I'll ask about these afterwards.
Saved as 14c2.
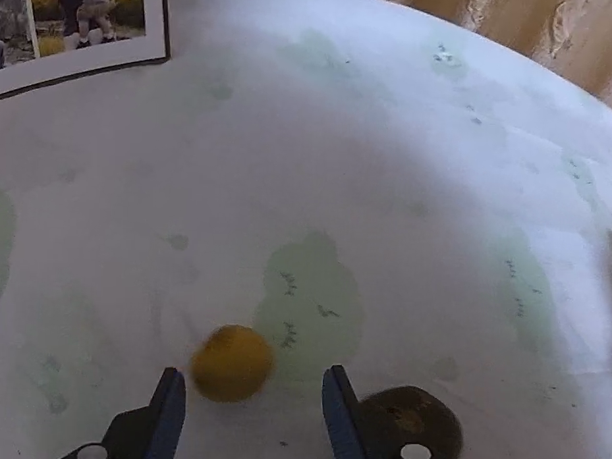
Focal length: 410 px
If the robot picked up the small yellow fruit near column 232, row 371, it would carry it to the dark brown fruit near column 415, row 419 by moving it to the right in the frame.
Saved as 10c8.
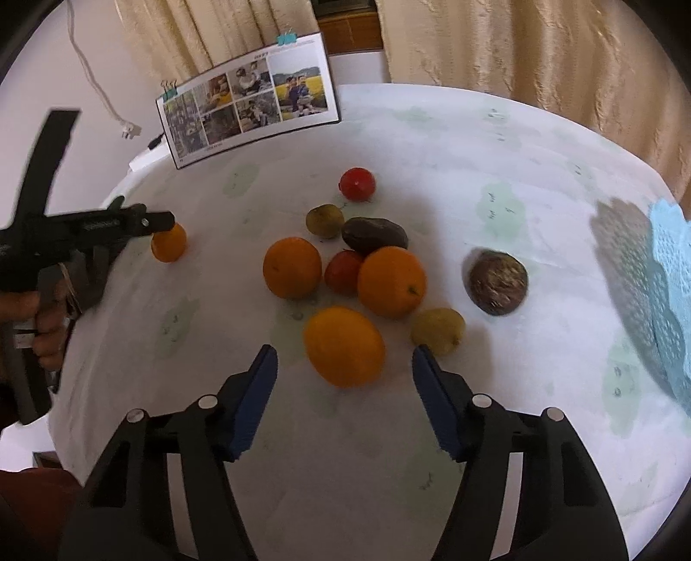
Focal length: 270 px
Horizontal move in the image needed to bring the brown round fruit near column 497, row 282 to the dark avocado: left.
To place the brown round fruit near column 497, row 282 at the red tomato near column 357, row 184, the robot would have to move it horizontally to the left in the image.
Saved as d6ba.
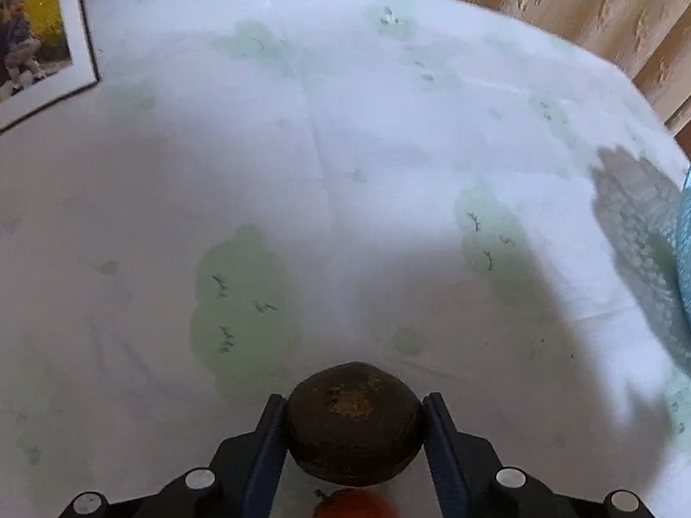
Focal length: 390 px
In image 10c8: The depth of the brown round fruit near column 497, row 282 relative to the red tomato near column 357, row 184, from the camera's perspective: closer.
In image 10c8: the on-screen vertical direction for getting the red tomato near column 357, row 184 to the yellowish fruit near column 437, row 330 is down
